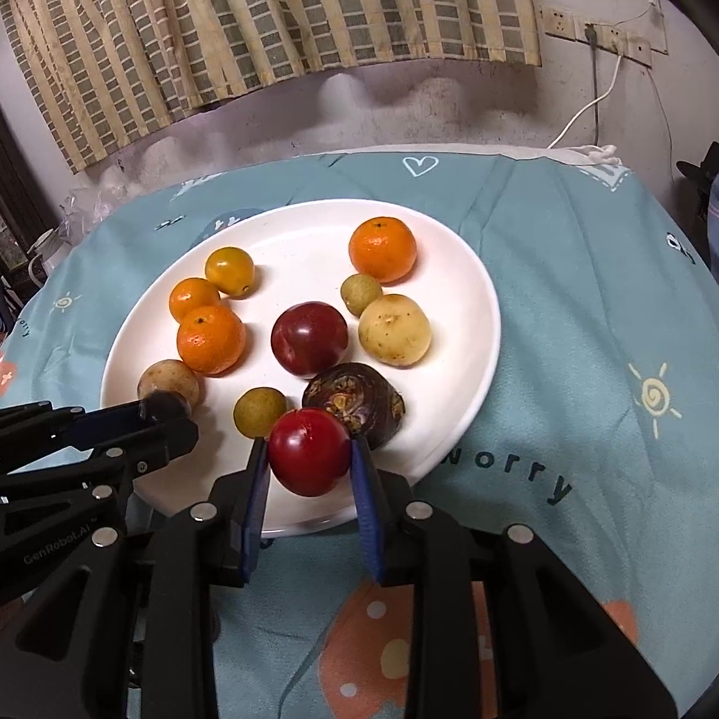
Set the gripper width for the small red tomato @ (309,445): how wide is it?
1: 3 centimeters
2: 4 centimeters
1

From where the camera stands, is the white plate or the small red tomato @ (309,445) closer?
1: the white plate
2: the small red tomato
2

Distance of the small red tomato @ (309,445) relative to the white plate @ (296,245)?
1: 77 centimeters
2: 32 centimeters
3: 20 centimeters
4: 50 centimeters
3

